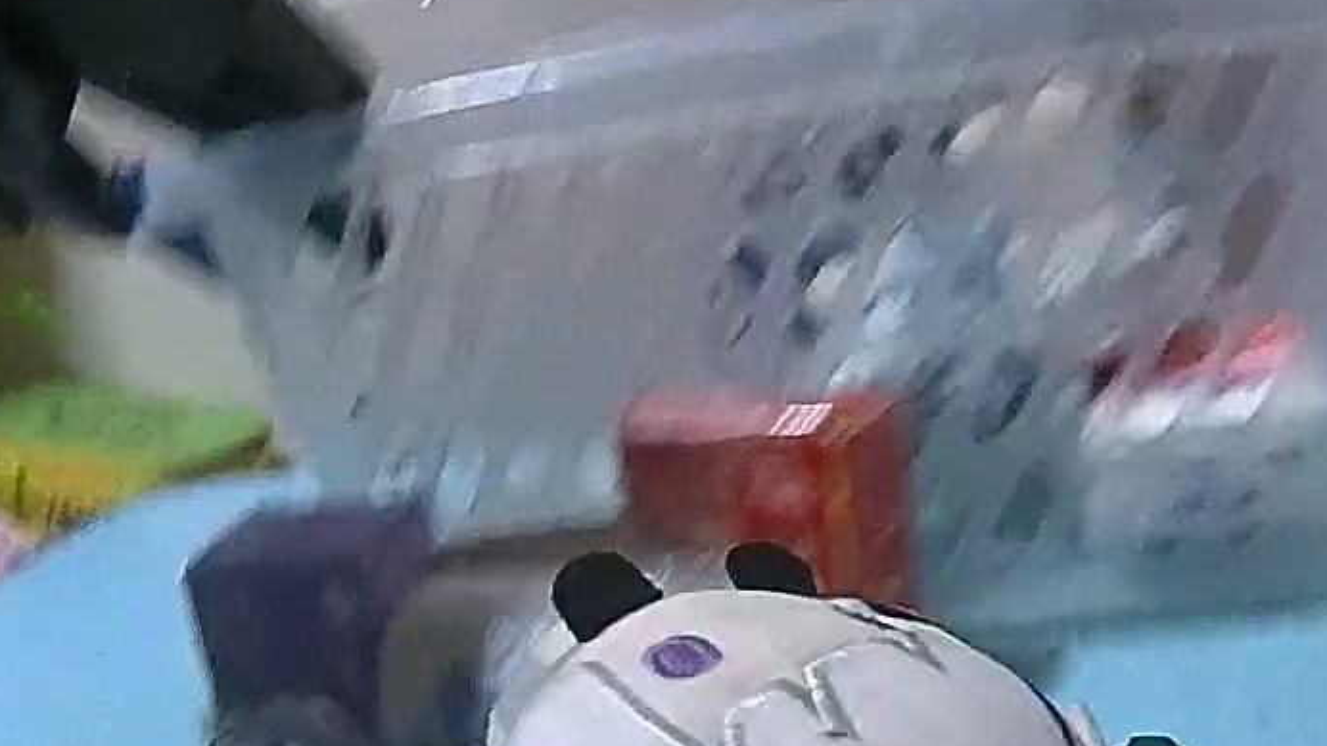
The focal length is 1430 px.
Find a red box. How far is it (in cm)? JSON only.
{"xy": [812, 480], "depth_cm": 24.9}
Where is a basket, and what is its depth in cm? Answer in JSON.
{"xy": [992, 202], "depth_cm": 25.0}
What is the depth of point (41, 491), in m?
1.130
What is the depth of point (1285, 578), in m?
0.271
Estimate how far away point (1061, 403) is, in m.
0.262
